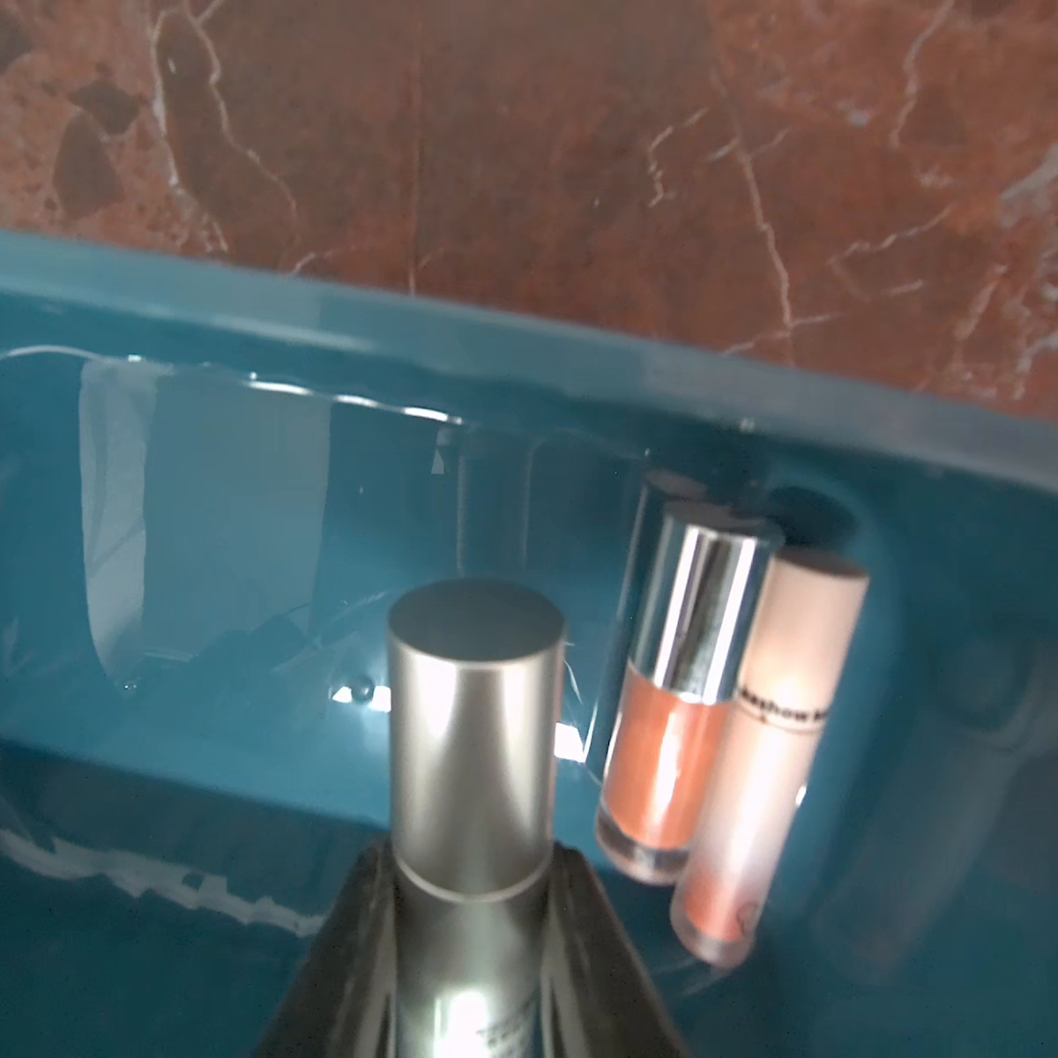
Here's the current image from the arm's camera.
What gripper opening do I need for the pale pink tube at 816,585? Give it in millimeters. 18
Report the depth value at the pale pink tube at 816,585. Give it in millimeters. 111
